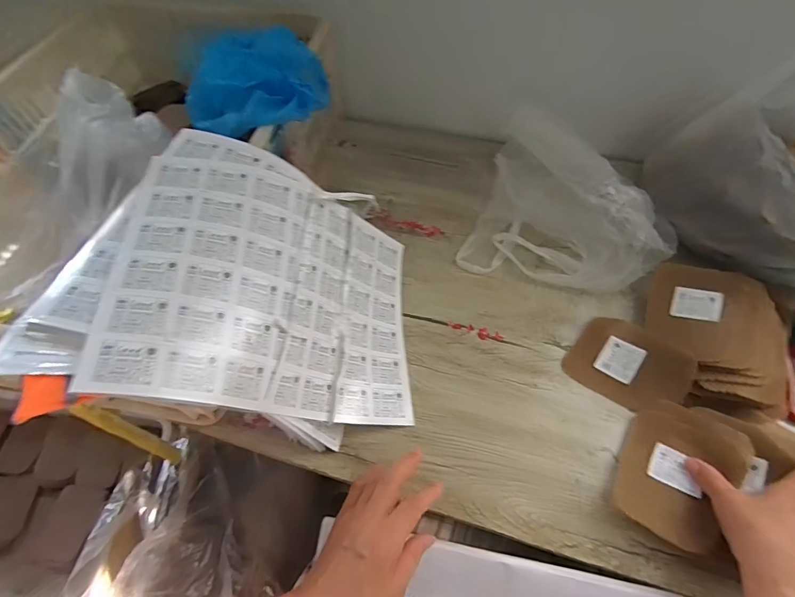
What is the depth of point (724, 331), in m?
0.470
